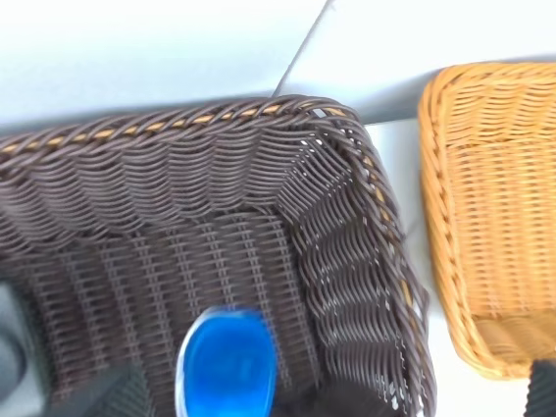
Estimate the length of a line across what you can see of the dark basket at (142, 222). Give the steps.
Physical size ~ 21.0 cm
Edge pixels: (41, 316), (409, 269)
Apparent size = sqrt((409 - 41)**2 + (316 - 269)**2) = 371 px
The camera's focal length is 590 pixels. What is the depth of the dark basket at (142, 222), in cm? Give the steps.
Depth = focal length * physical size / apparent size = 590 * 21.0 / 371 = 33.4 cm
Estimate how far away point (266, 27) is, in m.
0.25
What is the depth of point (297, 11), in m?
0.24
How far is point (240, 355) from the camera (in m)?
0.21
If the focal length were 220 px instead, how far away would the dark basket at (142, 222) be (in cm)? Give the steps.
Depth = focal length * physical size / apparent size = 220 * 21.0 / 371 = 12.5 cm
